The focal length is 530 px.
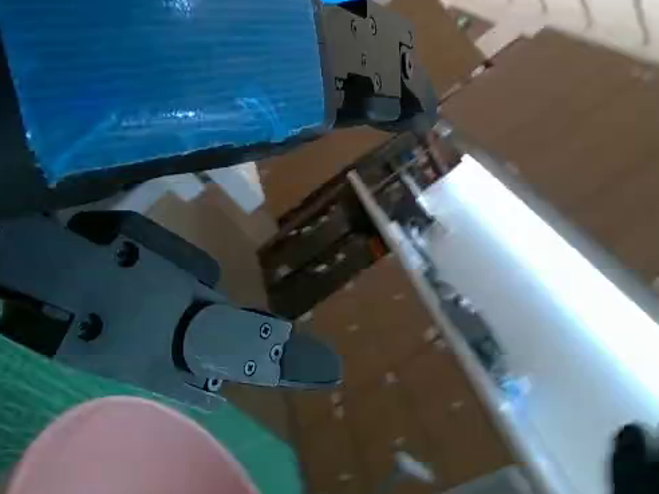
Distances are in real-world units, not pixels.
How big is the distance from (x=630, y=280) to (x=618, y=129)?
88.2cm

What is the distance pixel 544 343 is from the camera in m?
2.320

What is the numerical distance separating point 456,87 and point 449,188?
77.8 cm

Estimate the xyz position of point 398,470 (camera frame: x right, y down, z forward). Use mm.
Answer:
(178, 576, 1367)

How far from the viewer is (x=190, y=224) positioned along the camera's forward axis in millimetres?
2946

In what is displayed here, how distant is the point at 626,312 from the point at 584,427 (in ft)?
1.666

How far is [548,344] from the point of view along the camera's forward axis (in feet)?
7.552

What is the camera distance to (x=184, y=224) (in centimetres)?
284.1

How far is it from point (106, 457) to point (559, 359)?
2239 mm

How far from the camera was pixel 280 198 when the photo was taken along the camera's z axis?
4.234 meters

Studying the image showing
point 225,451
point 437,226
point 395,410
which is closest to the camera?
point 225,451

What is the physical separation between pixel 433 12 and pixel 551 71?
3.471 ft

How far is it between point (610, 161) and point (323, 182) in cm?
218.5

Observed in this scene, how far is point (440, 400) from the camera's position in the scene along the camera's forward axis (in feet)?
6.653

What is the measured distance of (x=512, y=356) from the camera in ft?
7.758

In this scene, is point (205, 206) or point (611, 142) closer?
point (611, 142)

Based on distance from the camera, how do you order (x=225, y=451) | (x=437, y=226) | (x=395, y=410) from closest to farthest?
(x=225, y=451)
(x=395, y=410)
(x=437, y=226)

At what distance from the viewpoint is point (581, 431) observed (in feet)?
6.543

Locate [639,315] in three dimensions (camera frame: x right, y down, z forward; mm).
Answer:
(1225, 270, 2062)

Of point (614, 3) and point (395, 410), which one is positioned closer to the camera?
point (395, 410)

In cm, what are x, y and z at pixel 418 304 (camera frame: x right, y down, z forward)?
(41.1, 26.4, 243.6)

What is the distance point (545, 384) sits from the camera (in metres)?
2.197

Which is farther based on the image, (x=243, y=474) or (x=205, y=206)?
(x=205, y=206)
